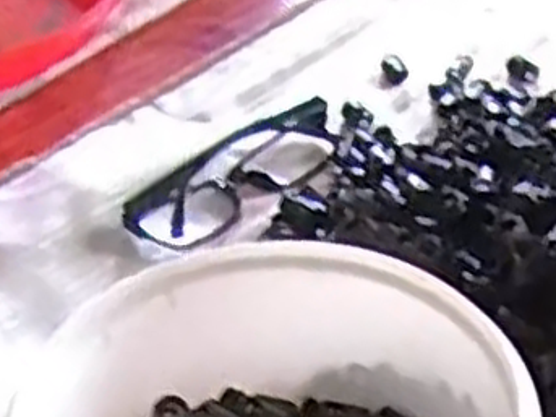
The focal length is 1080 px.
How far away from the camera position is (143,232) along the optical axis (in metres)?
0.522

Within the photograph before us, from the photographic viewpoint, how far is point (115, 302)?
384 mm

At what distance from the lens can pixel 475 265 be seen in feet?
1.427

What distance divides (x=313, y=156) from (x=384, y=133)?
0.047m

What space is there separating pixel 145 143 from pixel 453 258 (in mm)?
226

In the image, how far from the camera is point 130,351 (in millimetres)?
396

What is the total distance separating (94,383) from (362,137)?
253 mm

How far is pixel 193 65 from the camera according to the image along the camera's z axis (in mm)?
683

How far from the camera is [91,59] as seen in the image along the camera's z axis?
2.319 ft

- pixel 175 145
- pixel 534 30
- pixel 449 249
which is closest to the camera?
pixel 449 249

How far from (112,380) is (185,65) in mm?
328

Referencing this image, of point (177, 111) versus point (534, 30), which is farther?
point (534, 30)

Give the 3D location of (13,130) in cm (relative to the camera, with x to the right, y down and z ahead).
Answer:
(-15.6, -4.6, 64.3)

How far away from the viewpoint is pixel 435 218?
1.539 feet

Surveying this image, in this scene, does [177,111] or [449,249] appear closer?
[449,249]

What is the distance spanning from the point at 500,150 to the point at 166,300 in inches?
6.98

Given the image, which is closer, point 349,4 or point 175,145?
point 175,145

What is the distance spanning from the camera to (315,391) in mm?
432

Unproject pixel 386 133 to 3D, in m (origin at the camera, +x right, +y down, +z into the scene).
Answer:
(0.061, -0.042, 0.606)

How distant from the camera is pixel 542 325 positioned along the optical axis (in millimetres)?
402

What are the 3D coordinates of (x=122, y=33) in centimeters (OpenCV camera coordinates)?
(-10.4, -11.8, 72.9)

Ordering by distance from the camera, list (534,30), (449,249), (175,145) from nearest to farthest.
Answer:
(449,249) < (175,145) < (534,30)

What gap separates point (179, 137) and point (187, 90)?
0.056 meters
